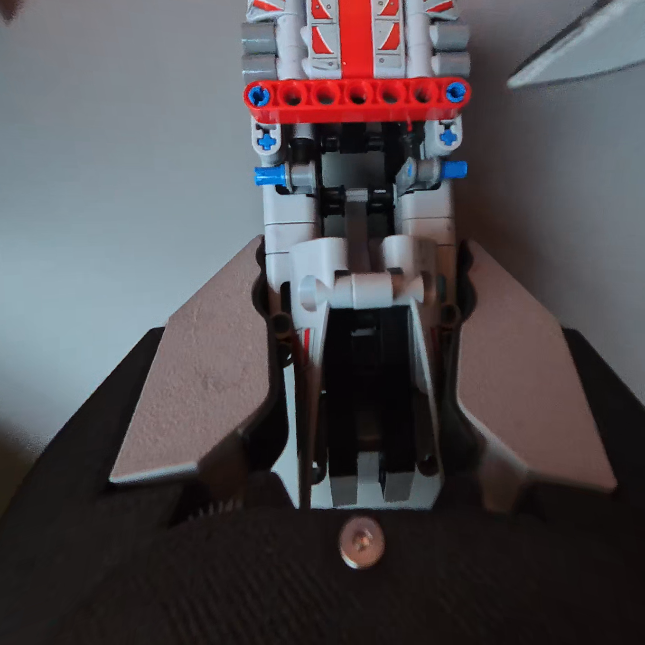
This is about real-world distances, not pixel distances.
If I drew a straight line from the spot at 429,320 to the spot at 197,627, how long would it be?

My estimate is 7.3 centimetres.

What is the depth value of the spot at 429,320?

Somewhere near 9.8 centimetres.

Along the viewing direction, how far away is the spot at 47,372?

Roughly 18.0 centimetres from the viewpoint.

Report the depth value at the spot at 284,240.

Depth: 10.5 centimetres.

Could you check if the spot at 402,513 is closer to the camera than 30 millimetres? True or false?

false

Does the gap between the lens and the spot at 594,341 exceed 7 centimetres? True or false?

true

